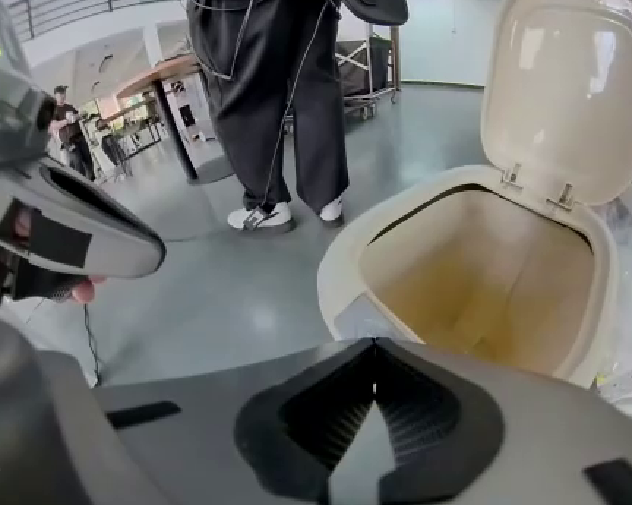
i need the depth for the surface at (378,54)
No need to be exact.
Approximately 1.73 m.

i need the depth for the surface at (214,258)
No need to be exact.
Approximately 0.89 m.

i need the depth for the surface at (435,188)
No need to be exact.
Approximately 0.22 m.

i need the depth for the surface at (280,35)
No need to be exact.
Approximately 0.41 m.

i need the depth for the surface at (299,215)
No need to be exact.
Approximately 0.95 m.

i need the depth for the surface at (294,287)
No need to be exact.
Approximately 0.70 m.

